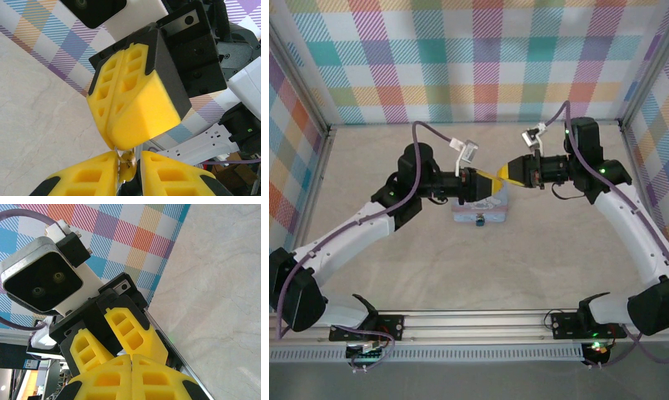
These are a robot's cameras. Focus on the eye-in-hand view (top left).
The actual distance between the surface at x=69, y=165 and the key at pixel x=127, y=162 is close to 40.4 centimetres.
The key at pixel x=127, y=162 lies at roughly 8.2 centimetres from the camera.
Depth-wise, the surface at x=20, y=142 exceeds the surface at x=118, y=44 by 24.6 centimetres.
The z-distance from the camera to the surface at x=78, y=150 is 47.5 centimetres.
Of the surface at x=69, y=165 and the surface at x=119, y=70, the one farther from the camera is the surface at x=69, y=165.
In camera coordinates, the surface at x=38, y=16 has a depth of 60.4 centimetres.
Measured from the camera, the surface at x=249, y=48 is 18.2 centimetres away.
